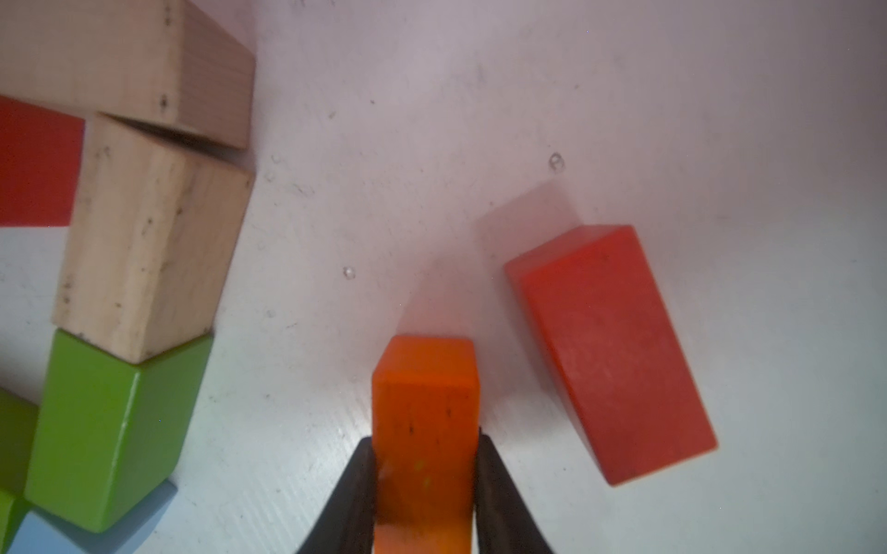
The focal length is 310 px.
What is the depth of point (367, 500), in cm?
6.7
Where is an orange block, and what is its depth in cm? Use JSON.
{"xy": [426, 385], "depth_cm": 8.0}
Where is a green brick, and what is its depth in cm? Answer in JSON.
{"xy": [115, 410], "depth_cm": 10.1}
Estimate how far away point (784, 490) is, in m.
0.111
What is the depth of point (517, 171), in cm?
10.2
